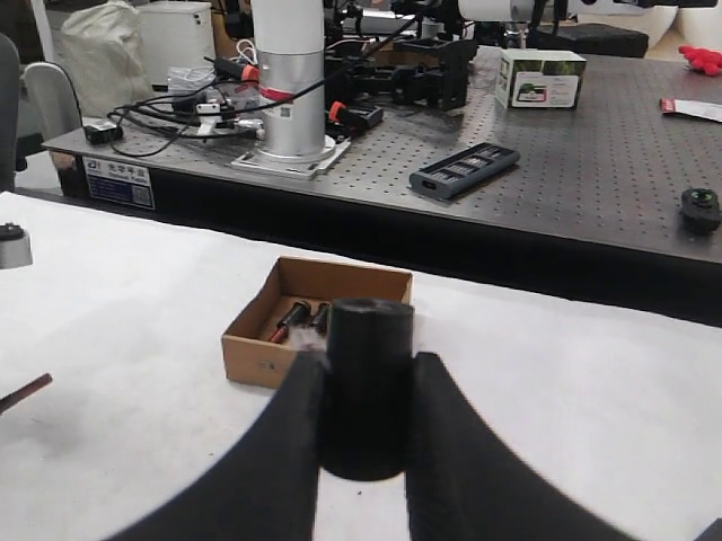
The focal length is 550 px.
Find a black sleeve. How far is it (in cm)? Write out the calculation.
Position in the image: (369, 333)
Edges: (361, 481), (374, 297)
Size in the image = sqrt((374 - 361)**2 + (481 - 297)**2) = 184 px
Physical size ~ 3.6 cm
Distance from the camera = focal length * physical size / size in the image = 550 * 3.6 / 184 = 10.8 cm
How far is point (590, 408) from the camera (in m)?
0.488
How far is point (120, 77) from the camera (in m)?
3.044
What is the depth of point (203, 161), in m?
0.814
